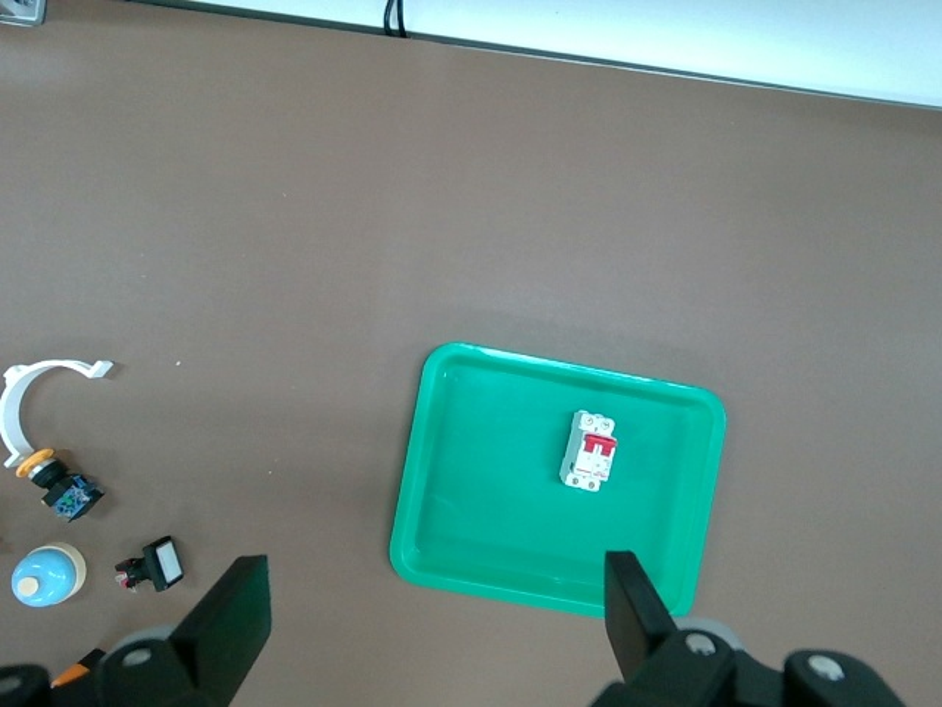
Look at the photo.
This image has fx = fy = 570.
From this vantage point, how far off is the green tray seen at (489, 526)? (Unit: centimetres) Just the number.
63.5

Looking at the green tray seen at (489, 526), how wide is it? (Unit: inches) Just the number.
13.1

